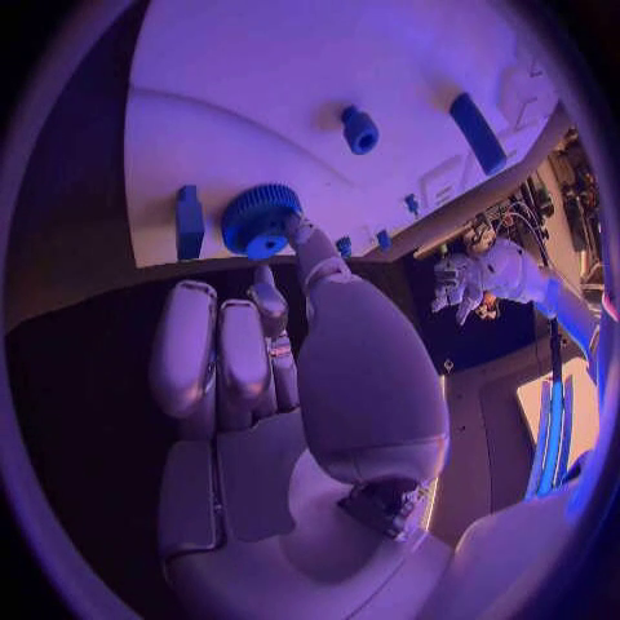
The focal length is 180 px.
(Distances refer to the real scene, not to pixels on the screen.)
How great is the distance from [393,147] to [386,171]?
0.027 m

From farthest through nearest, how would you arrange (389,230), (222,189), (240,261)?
(389,230) > (240,261) > (222,189)

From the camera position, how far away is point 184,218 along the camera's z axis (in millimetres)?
66

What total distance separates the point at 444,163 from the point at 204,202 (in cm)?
21.3

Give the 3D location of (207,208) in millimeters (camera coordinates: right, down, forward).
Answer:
(-60, -50, 90)

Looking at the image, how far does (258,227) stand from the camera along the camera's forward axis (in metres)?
0.103

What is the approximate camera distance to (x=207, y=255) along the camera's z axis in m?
0.135

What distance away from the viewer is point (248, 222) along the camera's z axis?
4.05 inches

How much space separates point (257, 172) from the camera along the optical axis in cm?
8.4

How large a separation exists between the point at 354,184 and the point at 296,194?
0.141ft

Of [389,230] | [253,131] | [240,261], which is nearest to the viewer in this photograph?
[253,131]

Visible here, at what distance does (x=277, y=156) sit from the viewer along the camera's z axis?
7.8 centimetres

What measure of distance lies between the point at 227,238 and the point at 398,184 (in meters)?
0.157

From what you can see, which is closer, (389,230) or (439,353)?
(389,230)

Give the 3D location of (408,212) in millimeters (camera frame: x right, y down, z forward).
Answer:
(155, -119, 222)

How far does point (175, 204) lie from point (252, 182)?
0.046 m

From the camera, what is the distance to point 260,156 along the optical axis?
75 mm

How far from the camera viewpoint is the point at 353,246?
0.276 m

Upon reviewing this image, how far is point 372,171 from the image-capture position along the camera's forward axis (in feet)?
0.345

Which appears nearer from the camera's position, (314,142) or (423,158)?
(314,142)

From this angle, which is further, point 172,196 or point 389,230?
point 389,230

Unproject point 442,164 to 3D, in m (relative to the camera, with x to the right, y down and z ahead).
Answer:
(0.137, -0.118, 0.121)
